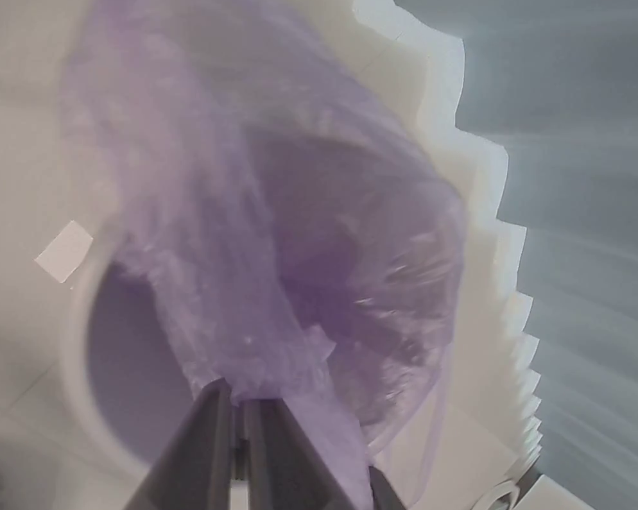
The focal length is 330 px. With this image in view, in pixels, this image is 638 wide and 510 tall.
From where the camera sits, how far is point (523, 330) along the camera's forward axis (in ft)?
2.99

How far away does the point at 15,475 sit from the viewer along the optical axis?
1.058ft

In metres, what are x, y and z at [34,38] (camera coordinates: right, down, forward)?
(-0.273, -0.215, 0.207)

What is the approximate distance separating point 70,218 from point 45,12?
0.740ft

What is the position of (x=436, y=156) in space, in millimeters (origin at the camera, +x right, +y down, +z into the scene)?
(195, -153, 532)

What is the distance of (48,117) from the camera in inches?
9.52

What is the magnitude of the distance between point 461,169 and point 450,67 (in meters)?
0.17

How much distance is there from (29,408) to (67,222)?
279mm

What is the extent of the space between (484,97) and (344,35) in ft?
0.71

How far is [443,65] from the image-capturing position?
48.9 cm

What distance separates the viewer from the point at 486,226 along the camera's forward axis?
0.67 meters

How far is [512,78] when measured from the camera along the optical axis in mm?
401

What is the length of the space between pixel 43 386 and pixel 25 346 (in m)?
0.07

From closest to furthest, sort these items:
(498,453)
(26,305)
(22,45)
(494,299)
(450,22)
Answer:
(22,45) → (26,305) → (450,22) → (494,299) → (498,453)

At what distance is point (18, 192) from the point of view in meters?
0.25

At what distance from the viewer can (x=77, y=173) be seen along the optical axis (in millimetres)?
278

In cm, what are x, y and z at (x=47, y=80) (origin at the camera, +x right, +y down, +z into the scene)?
(-26.4, -17.3, 22.9)

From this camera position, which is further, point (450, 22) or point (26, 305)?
point (450, 22)

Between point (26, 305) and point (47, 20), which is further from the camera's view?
point (26, 305)

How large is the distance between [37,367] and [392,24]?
67.1 cm

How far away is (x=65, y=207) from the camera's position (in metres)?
0.28

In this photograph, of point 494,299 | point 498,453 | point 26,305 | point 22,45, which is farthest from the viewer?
point 498,453

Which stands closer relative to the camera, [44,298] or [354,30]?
[44,298]
